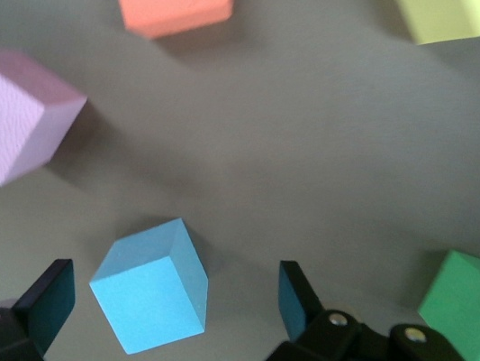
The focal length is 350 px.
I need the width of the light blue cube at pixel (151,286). Approx. 3.3 in
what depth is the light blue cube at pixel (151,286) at Approx. 8.9 in
